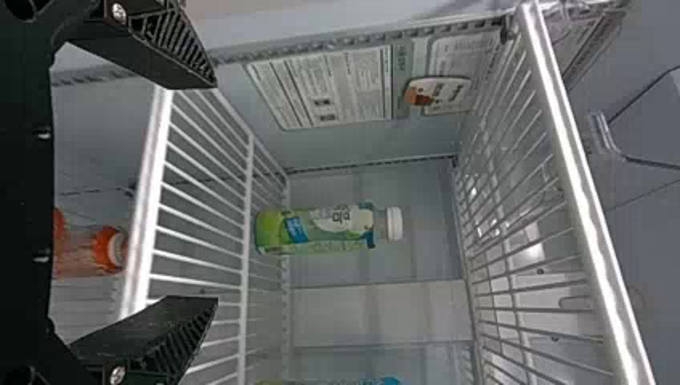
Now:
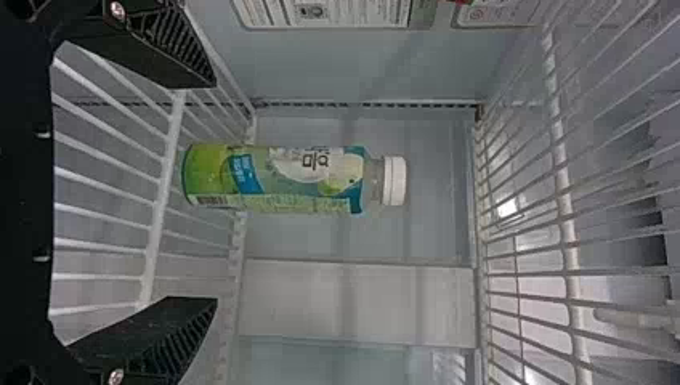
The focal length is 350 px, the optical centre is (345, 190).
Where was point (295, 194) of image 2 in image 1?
[330, 240]
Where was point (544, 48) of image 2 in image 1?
[481, 127]
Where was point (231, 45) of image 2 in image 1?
[273, 140]
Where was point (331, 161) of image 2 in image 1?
[351, 216]
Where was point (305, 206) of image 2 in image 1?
[337, 247]
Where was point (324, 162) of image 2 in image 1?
[347, 217]
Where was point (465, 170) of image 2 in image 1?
[451, 205]
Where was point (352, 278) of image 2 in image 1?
[374, 296]
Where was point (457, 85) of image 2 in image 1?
[435, 146]
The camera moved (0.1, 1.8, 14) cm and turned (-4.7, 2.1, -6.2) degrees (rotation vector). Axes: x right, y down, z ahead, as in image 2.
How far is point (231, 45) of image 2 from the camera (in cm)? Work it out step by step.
Same point in image 1: (273, 140)
Lens distortion: small
With the camera's turn undone = (273, 140) rotated by (4.7, -2.1, 6.2) degrees = (266, 101)
Disparity in y = 101 − 45 = 56 px
Pixels from centre = 101 − 190 = -89 px
Depth = (focal length × move down − pixels from centre × move ahead) / disparity = (350 × 1.8 − (-89) × 14) / 56 = (630 − (-1246)) / 56 = 1876 / 56 = 33.5 cm
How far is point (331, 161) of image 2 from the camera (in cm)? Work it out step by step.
Same point in image 1: (351, 216)
Lens distortion: small
With the camera's turn undone = (351, 216) rotated by (4.7, -2.1, 6.2) degrees = (337, 187)
Disparity in y = 187 − 161 = 26 px
Pixels from centre = 187 − 190 = -3 px
Depth = (focal length × move down − pixels from centre × move ahead) / disparity = (350 × 1.8 − (-3) × 14) / 26 = (630 − (-42)) / 26 = 672 / 26 = 25.8 cm
